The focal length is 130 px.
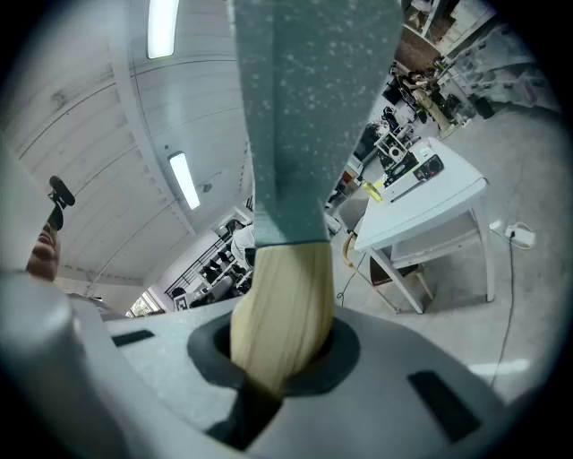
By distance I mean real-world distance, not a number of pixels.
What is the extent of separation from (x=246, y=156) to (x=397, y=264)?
357.1 centimetres

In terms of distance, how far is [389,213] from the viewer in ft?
1.883

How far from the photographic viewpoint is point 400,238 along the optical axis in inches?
17.61

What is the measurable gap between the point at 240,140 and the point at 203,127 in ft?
3.298

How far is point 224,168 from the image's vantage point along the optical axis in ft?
9.073

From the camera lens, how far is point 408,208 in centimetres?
46.1

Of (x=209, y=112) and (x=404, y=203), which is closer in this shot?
(x=404, y=203)

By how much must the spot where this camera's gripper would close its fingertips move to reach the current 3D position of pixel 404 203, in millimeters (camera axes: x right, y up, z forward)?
(578, 173, 400)

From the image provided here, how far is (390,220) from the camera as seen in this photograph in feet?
1.759

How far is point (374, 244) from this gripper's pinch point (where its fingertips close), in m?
0.630

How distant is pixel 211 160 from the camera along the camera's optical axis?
2.268 meters

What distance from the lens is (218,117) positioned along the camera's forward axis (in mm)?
1622

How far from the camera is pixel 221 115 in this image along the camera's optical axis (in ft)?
5.345

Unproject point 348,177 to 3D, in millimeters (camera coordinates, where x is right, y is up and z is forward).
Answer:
(2530, 1983, 4730)

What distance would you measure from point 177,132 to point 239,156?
1692 mm

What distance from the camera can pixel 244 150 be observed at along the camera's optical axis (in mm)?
2846

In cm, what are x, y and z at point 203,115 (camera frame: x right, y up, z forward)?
(-111.7, 160.7, 139.8)

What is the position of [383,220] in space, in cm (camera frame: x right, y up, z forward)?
(50.9, 4.7, 59.2)

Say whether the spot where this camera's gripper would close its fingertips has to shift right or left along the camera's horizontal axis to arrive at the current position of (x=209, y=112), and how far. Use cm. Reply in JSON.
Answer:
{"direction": "left", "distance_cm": 105.1}

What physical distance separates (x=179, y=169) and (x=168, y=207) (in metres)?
1.058

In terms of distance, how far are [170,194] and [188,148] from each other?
2.569 feet

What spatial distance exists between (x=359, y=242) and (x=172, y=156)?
2.021m
